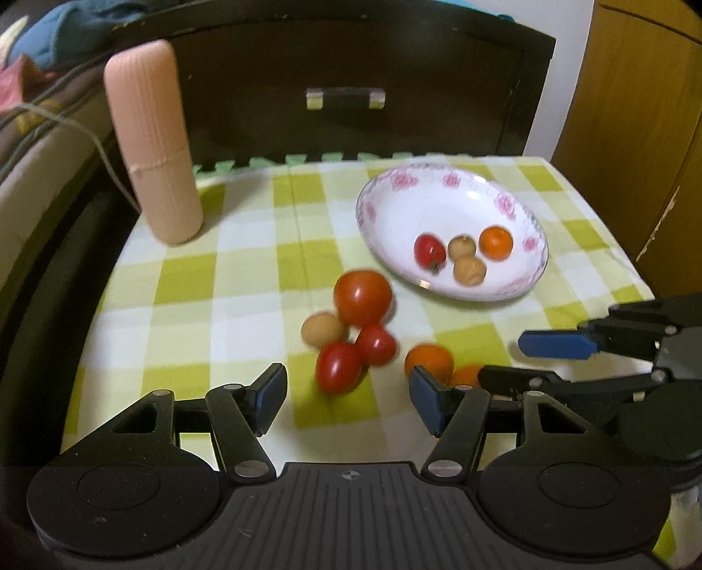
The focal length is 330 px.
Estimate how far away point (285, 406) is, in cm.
20.5
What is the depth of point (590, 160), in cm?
68.5
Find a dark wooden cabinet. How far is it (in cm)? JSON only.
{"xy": [351, 57], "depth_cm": 30.0}
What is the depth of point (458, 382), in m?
0.199
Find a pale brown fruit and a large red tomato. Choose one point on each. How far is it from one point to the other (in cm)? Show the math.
Pale brown fruit: at (322, 329), depth ≈ 22.0 cm
Large red tomato: at (362, 297), depth ≈ 22.3 cm
Gap in the image plane ≈ 3.5 cm
Depth gap = 22.3 - 22.0 = 0.3 cm
Distance = sqrt(gap in the image plane^2 + depth gap^2) = sqrt(3.5^2 + 0.3^2) = 3.5 cm
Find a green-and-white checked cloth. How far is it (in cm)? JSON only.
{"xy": [184, 280], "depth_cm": 26.3}
